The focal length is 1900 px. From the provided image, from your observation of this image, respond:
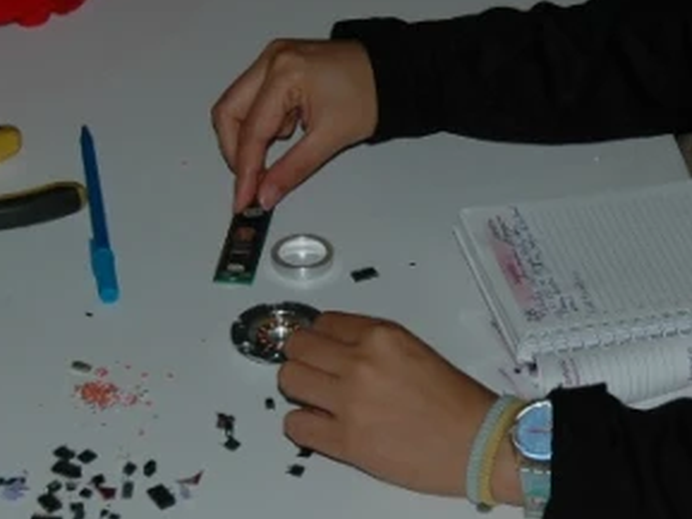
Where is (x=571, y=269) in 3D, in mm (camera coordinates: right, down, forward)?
(157, 7, 1319)

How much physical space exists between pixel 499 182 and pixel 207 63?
0.26m

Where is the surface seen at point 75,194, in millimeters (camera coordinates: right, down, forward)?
(-194, -46, 1382)

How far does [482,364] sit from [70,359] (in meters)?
0.28

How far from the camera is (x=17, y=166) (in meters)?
1.42

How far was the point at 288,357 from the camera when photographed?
1.26m

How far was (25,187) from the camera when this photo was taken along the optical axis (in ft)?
4.59

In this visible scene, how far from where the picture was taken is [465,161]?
1.45m

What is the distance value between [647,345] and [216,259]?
310 mm

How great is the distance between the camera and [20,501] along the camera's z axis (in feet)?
3.87

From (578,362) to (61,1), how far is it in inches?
21.8

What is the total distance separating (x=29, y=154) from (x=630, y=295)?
46cm

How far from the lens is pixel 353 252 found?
1.37 meters

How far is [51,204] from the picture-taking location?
1373mm

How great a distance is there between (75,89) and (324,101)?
207 millimetres

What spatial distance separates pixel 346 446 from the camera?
1.19 m

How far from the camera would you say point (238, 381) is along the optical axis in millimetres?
1266

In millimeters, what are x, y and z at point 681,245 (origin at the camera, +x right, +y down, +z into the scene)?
(238, -10, 1337)
